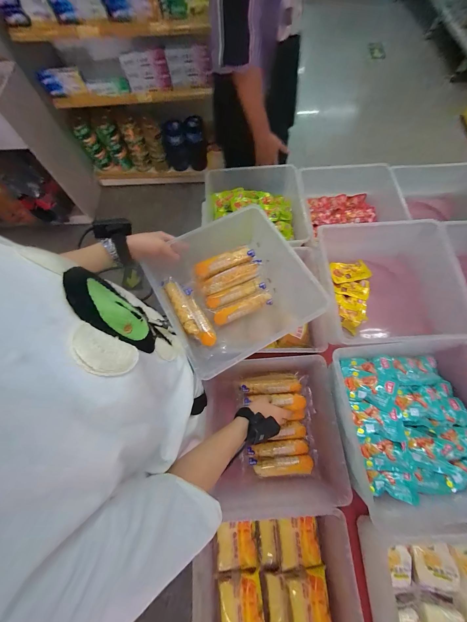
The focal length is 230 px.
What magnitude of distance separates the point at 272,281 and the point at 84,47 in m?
1.578

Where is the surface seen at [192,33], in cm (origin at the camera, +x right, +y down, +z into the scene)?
(-19.4, -130.1, 109.8)

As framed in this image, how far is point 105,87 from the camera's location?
1.269 metres

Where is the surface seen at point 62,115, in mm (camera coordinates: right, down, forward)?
(-1031, -1175, 1410)

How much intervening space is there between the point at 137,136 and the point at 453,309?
6.048ft

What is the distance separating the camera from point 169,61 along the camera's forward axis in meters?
1.177

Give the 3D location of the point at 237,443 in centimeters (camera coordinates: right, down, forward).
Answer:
(0.8, 24.5, 43.2)

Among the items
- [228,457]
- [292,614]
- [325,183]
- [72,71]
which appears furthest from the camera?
[72,71]

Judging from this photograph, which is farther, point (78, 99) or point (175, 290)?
point (78, 99)

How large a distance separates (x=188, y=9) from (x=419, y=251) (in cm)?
141.2

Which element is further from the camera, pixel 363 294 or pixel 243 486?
pixel 363 294

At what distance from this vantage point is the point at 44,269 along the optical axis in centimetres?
23.2

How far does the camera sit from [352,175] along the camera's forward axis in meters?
0.998

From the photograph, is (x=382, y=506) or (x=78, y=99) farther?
(x=78, y=99)

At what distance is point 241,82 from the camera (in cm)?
63.5

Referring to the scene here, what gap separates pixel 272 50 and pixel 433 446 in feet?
3.648

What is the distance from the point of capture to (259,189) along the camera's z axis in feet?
2.612

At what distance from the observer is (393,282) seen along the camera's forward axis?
65.3 cm

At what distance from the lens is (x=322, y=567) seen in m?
0.506

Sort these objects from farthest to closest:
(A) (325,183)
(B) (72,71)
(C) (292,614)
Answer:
(B) (72,71) → (A) (325,183) → (C) (292,614)

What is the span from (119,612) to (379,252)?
30.63 inches

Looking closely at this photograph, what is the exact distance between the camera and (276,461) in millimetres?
564

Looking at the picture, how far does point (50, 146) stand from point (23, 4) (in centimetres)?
77.4
